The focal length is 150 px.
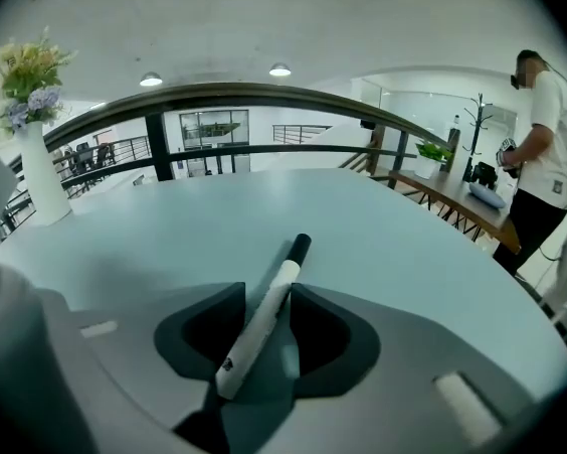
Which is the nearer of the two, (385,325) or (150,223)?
(385,325)

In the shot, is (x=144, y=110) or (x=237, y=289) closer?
(x=237, y=289)

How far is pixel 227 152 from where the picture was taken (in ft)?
1.697

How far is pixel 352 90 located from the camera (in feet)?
8.573

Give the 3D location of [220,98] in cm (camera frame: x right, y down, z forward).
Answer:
(-20.2, -42.2, 37.4)

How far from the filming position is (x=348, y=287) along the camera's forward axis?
12.7cm

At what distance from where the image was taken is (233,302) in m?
0.081

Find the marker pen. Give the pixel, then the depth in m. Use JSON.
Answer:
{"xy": [262, 312], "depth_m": 0.100}

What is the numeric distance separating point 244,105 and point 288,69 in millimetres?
3781

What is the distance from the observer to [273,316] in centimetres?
10.1

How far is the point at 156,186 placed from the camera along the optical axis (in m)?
0.288

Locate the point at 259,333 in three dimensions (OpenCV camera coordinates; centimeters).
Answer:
(-1.4, 6.9, 8.8)

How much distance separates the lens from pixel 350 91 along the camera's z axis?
2.655 m

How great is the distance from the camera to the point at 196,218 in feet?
0.643

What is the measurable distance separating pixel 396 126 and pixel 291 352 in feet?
3.908

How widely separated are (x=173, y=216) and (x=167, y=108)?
44.4cm

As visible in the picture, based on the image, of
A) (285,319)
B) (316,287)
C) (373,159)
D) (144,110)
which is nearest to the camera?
(285,319)

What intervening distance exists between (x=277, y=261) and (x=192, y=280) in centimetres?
8.1
